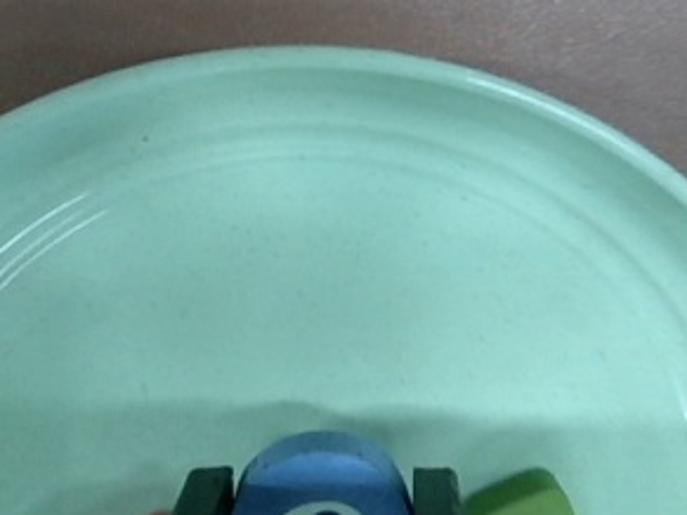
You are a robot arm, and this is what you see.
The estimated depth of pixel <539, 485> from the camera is 171 mm.
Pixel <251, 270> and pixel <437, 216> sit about 34 mm from each other.
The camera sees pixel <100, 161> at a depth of 151 mm.
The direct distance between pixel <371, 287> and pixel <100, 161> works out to 52 mm.
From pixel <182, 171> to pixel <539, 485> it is 87 mm.
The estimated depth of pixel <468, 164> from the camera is 156 mm.
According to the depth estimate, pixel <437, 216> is 161 mm from the camera.
